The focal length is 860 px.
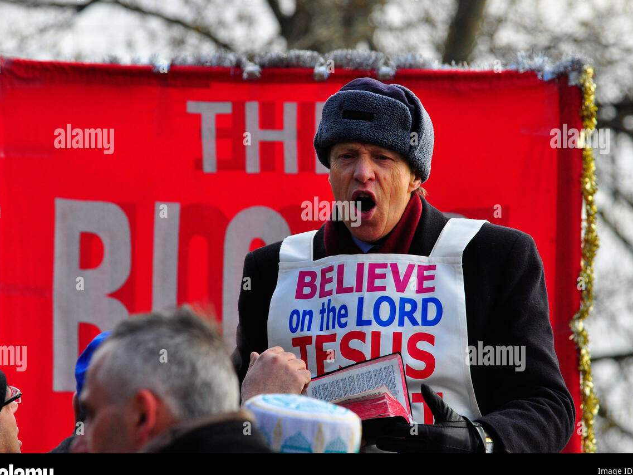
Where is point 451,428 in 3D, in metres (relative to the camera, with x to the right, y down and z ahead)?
(0.32, 0.45, 2.01)

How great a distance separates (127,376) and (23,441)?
111 inches

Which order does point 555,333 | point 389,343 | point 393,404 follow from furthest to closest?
point 555,333
point 389,343
point 393,404

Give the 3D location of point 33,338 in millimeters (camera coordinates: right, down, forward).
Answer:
(-1359, 487, 4149)

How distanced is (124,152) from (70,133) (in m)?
0.28

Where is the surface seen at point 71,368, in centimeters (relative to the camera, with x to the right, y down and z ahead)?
(-118, 63, 415)

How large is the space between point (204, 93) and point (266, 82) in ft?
1.03

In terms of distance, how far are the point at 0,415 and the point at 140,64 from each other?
7.15ft

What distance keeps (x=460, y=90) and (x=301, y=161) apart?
854 millimetres

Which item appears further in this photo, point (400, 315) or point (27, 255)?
point (27, 255)

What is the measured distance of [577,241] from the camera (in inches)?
159

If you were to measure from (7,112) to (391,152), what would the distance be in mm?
2428

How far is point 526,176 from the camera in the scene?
4.12 metres

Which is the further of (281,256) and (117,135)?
(117,135)

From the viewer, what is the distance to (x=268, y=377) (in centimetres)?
215

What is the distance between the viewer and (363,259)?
8.50 feet

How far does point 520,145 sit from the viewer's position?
4132 millimetres

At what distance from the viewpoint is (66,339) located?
163 inches

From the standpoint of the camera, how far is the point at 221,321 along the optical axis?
410cm

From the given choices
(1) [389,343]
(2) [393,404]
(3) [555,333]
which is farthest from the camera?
(3) [555,333]

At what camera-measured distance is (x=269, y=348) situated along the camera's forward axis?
8.18 ft

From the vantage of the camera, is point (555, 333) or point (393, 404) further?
point (555, 333)

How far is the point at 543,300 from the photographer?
2.47 m
